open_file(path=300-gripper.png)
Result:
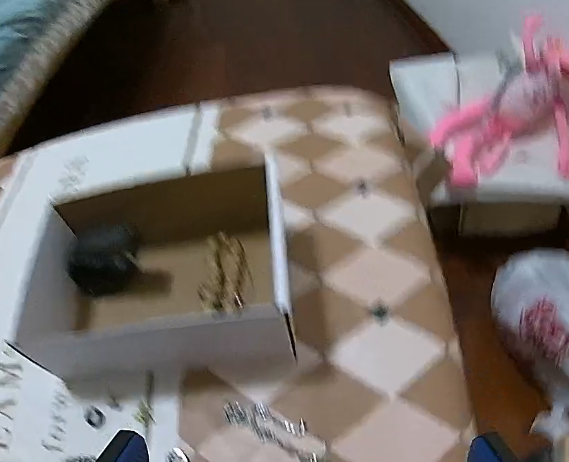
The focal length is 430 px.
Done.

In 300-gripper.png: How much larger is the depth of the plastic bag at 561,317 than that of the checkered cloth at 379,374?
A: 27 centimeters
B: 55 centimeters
A
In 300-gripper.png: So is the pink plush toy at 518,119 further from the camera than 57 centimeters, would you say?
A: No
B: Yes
B
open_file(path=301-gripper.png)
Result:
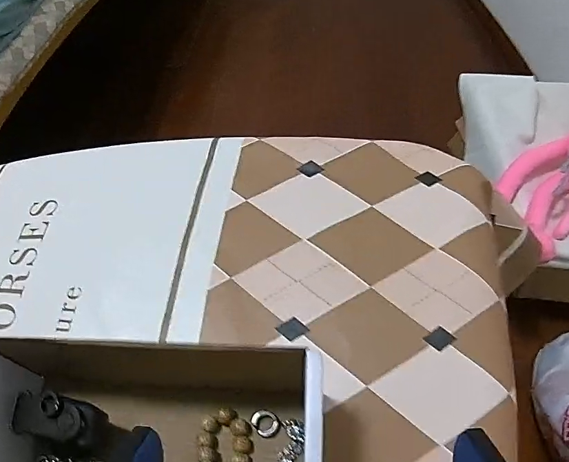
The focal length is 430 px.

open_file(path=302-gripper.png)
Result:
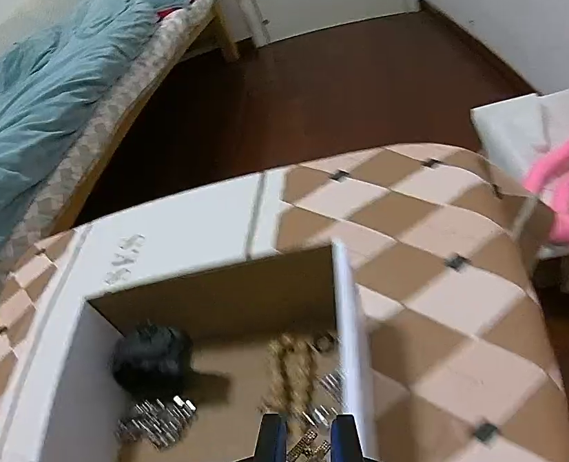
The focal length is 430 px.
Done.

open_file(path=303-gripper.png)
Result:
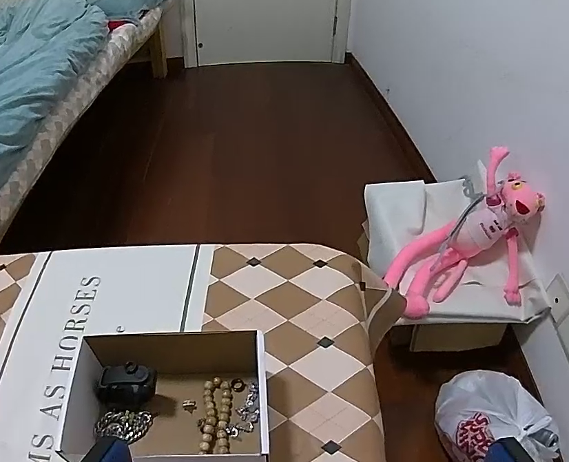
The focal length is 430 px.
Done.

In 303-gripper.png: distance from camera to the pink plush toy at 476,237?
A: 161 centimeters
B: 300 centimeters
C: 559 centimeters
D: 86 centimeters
D
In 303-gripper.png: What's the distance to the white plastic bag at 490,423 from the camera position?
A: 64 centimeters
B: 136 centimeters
A
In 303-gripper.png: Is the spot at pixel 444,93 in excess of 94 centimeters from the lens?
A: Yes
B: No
A
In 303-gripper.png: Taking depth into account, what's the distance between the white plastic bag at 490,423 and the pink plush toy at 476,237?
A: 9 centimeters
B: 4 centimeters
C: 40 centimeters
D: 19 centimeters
C
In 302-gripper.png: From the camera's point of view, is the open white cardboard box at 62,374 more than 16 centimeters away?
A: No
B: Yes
B
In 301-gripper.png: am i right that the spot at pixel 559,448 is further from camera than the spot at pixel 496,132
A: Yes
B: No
B
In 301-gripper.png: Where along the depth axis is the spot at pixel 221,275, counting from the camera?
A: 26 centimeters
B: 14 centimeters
A
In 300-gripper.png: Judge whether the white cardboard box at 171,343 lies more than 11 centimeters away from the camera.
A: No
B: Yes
B
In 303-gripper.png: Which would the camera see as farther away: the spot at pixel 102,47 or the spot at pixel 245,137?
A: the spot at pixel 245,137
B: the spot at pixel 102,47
A
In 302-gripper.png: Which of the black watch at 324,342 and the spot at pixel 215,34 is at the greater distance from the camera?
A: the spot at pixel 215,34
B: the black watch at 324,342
A
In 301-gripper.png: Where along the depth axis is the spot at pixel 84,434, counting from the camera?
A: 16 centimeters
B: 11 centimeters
A
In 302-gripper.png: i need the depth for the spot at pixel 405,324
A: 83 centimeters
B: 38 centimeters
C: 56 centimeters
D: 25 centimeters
D
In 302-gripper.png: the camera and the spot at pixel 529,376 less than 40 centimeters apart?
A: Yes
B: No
A
